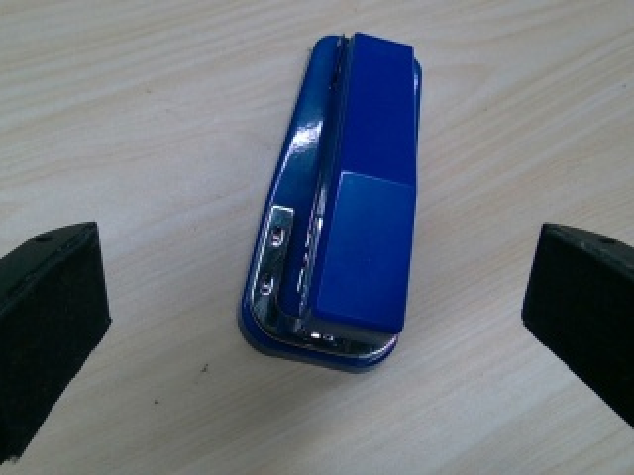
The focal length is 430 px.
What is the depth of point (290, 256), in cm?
15.6
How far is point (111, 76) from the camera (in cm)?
18.1
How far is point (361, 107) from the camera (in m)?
0.143
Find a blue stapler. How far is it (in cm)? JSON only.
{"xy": [323, 297], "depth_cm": 11.5}
